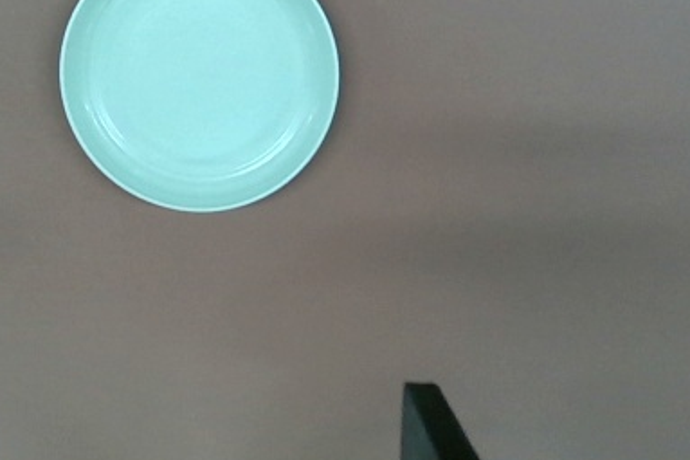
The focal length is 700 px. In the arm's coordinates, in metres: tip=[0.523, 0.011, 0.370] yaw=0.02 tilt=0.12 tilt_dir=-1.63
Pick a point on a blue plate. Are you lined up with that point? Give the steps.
Blue plate: at (202, 76)
Going straight down, the gripper lands at: (234, 109)
Error right in the picture ≈ -0.022 m
Error up in the picture ≈ 0.025 m
Picture right, in the arm's axes = (cos(yaw), sin(yaw)) = (cos(0.02), sin(0.02)) = (1.000, 0.020)
Picture up, in the arm's axes = (-sin(yaw), cos(yaw)) = (-0.020, 1.000)
Move = error right * picture right + error up * picture up = -0.022 * (1.000, 0.020) + 0.025 * (-0.020, 1.000) = (-0.022, 0.025) m
New position = tip + move = (0.523, 0.011) + (-0.022, 0.025) = (0.501, 0.036) m
Distance to move = sqrt((-0.022)^2 + 0.025^2) = 0.033 m
Lined up (within 0.02 m)? 0.033 >= 0.02, so no
